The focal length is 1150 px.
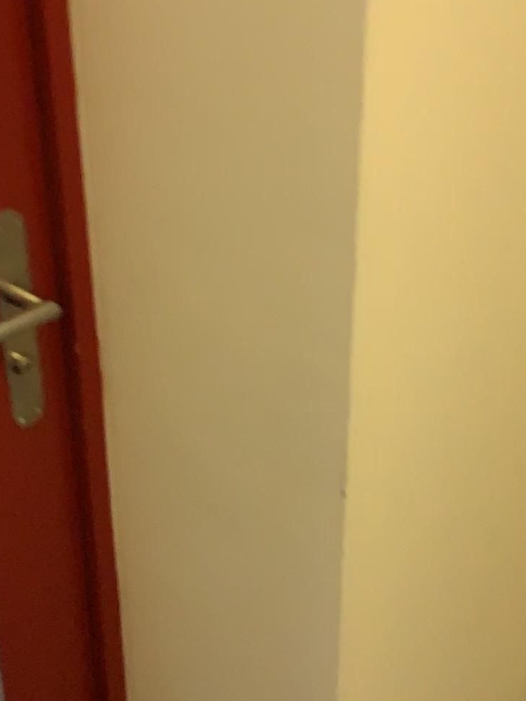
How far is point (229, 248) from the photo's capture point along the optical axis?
3.12ft

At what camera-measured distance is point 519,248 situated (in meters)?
1.07

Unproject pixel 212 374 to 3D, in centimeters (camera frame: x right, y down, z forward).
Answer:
(-4, 2, 103)

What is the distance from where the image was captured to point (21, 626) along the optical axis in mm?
1273

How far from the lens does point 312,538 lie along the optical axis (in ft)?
3.35

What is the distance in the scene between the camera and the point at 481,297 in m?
1.05

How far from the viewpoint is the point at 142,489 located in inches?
46.9

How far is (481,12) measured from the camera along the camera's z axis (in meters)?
0.88

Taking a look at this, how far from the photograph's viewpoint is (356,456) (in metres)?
0.98

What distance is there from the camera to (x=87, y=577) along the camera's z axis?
1.30m

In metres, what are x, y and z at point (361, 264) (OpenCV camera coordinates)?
(0.07, -0.07, 0.88)

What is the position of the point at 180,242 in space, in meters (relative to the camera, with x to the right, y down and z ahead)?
(-0.07, -0.09, 0.99)

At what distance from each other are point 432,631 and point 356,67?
68 cm
